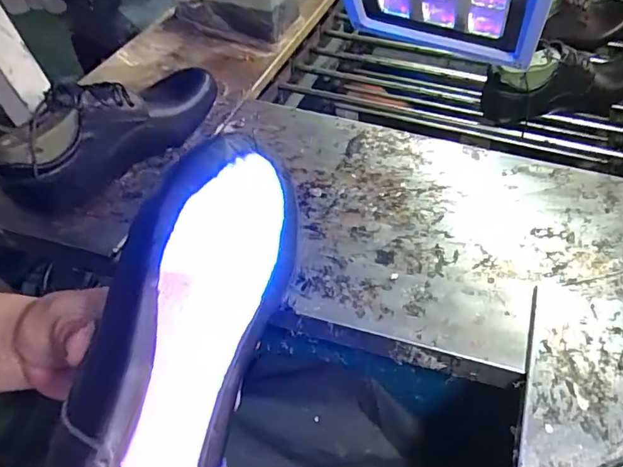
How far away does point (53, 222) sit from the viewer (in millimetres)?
556

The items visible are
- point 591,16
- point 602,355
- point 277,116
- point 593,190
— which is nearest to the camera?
point 602,355

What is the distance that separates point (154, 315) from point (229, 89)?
552mm

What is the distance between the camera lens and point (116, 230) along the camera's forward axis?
0.560m

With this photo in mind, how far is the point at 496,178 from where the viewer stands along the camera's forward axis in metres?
0.557

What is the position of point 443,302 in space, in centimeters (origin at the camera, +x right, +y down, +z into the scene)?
(13.2, 6.8, 45.1)

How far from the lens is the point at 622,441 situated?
0.340 metres

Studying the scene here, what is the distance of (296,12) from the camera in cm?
83.9

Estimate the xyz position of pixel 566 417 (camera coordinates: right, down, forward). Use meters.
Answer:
(0.212, 0.153, 0.359)

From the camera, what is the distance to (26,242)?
577 mm

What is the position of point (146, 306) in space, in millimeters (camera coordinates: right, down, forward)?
(-73, 34, 235)

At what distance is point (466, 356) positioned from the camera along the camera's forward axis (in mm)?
411

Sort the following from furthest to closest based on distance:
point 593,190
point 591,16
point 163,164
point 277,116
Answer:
point 591,16 → point 277,116 → point 163,164 → point 593,190

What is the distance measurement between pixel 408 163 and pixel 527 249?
0.602 feet

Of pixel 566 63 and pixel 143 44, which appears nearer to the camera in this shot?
pixel 566 63

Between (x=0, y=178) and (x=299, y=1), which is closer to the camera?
(x=0, y=178)

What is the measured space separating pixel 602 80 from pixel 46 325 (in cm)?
75.6

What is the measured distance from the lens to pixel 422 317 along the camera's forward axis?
441 mm

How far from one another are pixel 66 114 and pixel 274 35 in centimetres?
35.1

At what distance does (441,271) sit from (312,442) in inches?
9.89

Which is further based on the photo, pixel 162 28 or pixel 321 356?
pixel 162 28

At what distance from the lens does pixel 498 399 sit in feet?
1.809

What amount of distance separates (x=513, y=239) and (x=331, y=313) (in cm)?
21.3
